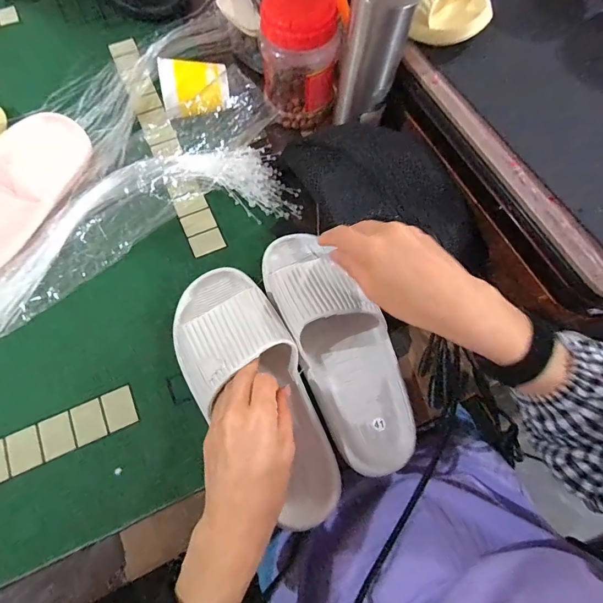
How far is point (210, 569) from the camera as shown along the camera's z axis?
26.4 cm

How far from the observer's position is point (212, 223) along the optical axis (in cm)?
47.4

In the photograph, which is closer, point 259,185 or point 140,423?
point 140,423

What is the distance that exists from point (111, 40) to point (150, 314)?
0.48m

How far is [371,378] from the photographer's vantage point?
0.39 metres

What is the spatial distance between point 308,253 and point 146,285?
188 millimetres

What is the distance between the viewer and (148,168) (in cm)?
46.8

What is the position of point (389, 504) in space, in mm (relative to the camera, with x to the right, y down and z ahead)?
(89, 204, 388)

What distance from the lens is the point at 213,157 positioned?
0.47 m

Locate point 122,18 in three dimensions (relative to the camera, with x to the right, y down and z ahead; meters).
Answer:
(-0.280, -0.444, 0.606)

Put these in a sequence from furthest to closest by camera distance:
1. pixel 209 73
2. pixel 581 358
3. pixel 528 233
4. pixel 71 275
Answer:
pixel 209 73 > pixel 71 275 > pixel 528 233 > pixel 581 358

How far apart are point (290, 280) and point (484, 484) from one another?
0.30 metres

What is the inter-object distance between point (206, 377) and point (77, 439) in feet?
0.49

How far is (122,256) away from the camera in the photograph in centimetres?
45.8

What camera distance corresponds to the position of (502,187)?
0.39 meters

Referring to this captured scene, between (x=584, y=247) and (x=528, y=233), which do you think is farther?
(x=528, y=233)

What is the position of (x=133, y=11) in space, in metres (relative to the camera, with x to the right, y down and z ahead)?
(-0.260, -0.450, 0.601)

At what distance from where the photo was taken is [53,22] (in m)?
0.62

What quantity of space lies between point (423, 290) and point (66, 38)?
712 millimetres

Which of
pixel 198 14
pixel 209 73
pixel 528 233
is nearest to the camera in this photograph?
pixel 528 233

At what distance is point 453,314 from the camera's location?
0.919 ft

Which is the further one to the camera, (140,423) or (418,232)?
(140,423)

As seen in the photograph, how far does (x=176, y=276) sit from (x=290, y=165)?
0.614 feet
